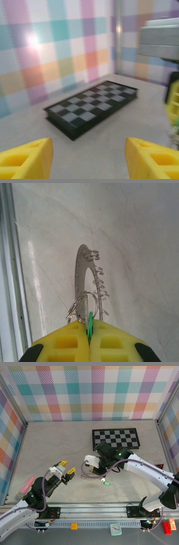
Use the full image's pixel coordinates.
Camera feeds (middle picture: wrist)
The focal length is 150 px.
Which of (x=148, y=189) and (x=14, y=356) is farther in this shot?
(x=148, y=189)

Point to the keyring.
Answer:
(79,276)

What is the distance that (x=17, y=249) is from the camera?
296mm

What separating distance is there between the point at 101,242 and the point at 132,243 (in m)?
0.062

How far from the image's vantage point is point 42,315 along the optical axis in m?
0.279

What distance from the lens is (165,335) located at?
0.274 meters

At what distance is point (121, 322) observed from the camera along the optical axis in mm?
277

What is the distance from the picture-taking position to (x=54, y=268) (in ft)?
0.947

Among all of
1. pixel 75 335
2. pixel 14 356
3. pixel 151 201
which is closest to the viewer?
pixel 75 335

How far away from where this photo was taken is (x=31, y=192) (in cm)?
30.6

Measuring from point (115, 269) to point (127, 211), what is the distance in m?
0.122

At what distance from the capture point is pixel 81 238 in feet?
0.967

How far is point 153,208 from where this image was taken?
301mm

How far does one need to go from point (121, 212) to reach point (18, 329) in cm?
30.8

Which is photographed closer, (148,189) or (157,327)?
(157,327)

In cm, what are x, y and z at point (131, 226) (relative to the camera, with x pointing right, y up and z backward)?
(8.4, 9.4, -29.7)

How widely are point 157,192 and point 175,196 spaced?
0.124ft

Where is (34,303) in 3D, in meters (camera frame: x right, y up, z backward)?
(-0.106, -0.060, -0.281)
